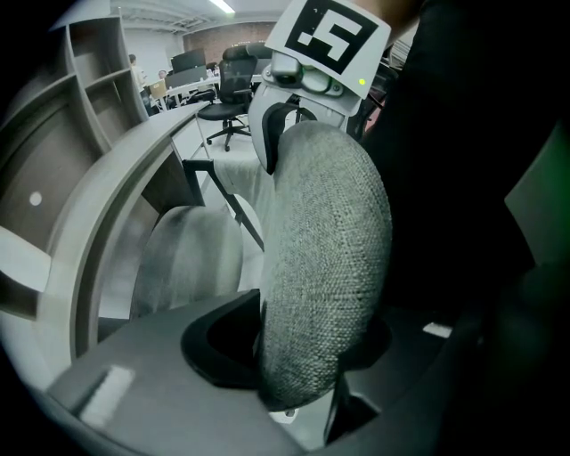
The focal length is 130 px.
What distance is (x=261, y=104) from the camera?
120mm

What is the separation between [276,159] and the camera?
178 millimetres

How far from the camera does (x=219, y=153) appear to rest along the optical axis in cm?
143.9

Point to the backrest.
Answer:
(325, 267)

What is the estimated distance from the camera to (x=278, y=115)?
14.2 centimetres

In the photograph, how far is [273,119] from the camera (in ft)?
0.468

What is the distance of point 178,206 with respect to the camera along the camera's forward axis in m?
0.625
